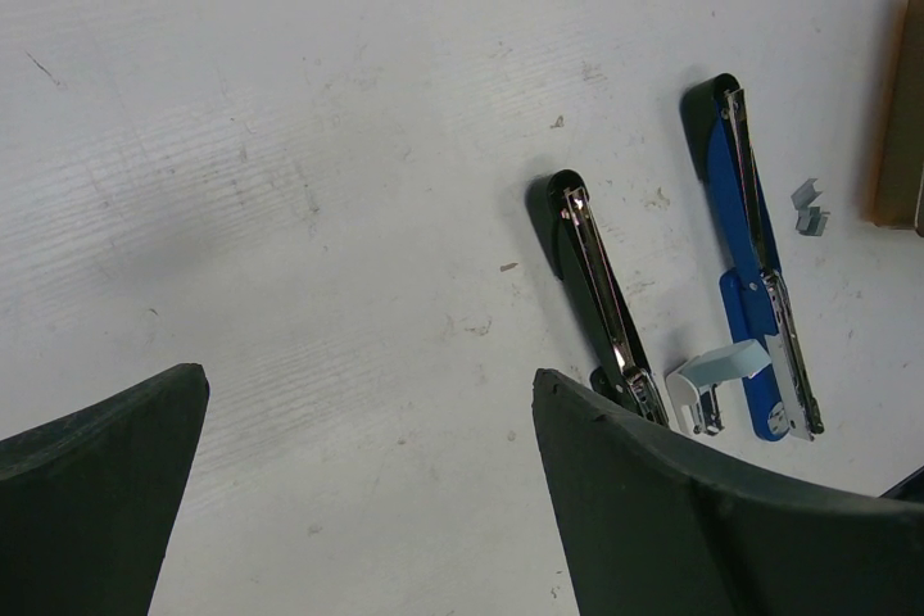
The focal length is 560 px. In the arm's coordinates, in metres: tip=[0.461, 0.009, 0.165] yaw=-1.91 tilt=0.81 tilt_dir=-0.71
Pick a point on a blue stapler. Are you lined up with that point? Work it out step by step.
Blue stapler: at (784, 411)
Where the gripper would land if lowered vertically: (274, 307)
Gap right in the image ~ 0.398 m
Gap up in the image ~ -0.099 m
Image right, in the arm's axes = (cos(yaw), sin(yaw)) = (cos(-1.91), sin(-1.91)) = (-0.333, -0.943)
Image up, in the arm's axes = (-sin(yaw), cos(yaw)) = (0.943, -0.333)
Move = gap right * image right + gap up * image up = 0.398 * (-0.333, -0.943) + (-0.099) * (0.943, -0.333) = (-0.226, -0.342) m
Goal = tip + move = (0.461, 0.009) + (-0.226, -0.342) = (0.235, -0.333) m
Distance to move = sqrt((-0.226)**2 + (-0.342)**2) = 0.410 m
Lined up (within 0.02 m)? 0.410 >= 0.02, so no
